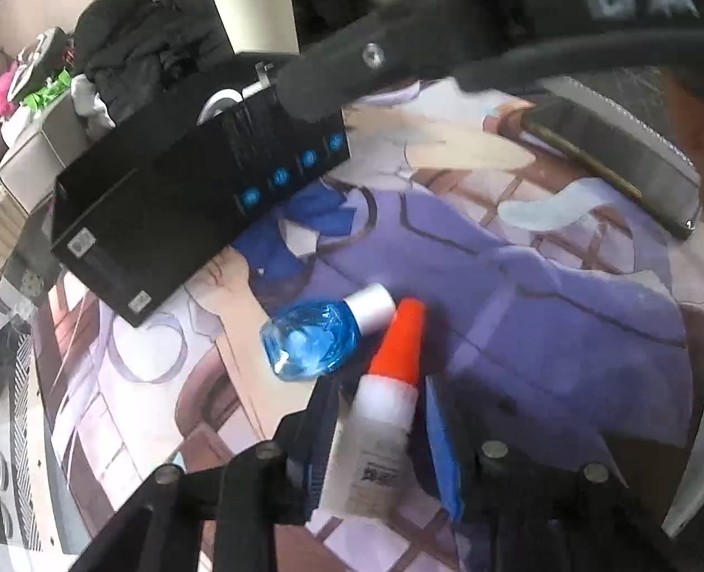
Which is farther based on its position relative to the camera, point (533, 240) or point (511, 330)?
point (533, 240)

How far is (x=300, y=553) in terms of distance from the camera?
98 millimetres

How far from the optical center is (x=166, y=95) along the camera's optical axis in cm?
20.2

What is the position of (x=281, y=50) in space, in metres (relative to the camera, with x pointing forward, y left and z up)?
(0.318, 0.086, 0.268)

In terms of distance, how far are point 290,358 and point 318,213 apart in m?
0.095

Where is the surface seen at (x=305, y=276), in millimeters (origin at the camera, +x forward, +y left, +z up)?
(171, 24, 5)

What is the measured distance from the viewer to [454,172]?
20.0cm

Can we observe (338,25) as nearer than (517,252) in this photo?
No

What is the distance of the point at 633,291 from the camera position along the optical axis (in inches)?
5.22

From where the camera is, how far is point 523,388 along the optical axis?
0.121 meters

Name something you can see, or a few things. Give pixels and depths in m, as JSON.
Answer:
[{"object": "orange cap", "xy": [400, 345], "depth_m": 0.120}, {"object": "dark phone", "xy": [612, 161], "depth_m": 0.178}, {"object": "white cap", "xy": [372, 307], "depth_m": 0.138}, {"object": "black box", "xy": [182, 194], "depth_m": 0.154}]

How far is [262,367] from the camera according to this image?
5.76 inches

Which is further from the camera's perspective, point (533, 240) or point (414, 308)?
point (533, 240)

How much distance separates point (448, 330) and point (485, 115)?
19.9 centimetres

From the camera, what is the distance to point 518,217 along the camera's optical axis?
17.2 centimetres

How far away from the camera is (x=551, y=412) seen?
11.3 cm

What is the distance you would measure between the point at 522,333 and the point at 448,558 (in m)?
0.099

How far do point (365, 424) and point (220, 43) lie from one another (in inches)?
34.80
